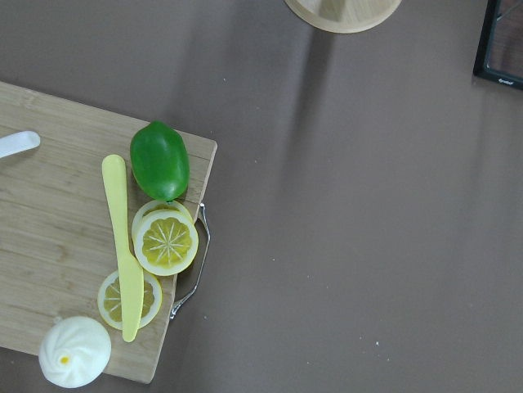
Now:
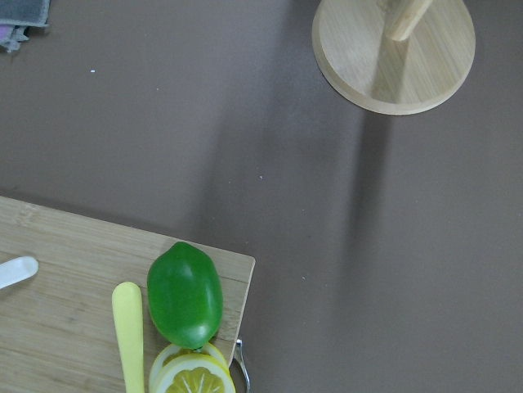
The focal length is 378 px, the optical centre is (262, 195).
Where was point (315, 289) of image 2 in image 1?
[264, 170]
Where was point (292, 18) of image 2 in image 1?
out of view
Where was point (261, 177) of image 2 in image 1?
[224, 79]
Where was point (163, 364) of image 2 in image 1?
[143, 216]
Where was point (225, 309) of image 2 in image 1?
[191, 178]
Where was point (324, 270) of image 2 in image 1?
[272, 156]
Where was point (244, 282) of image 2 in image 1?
[208, 160]
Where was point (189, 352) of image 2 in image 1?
[162, 207]
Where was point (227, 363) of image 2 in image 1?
[193, 218]
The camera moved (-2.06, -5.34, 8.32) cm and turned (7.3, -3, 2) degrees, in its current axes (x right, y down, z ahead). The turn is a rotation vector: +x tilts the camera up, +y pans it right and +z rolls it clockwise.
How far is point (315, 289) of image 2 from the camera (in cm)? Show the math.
Match in image 1: (264, 170)
Lens distortion: small
Without the rotation = (264, 170) rotated by (-7.3, 3, -2) degrees = (284, 218)
Disparity in y = 218 − 289 = -71 px
Pixels from centre = 218 − 195 = 23 px
Depth = (focal length × move down − pixels from centre × move ahead) ÷ disparity = (378 × (-5.34) − 23 × 8.32) ÷ (-71) = (-2018.52 − 191.36) ÷ (-71) = -2209.88 ÷ (-71) = 31.1 cm
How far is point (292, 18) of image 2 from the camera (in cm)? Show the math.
Match in image 1: out of view, so can't triangulate
Estimated depth ≈ 35.9 cm
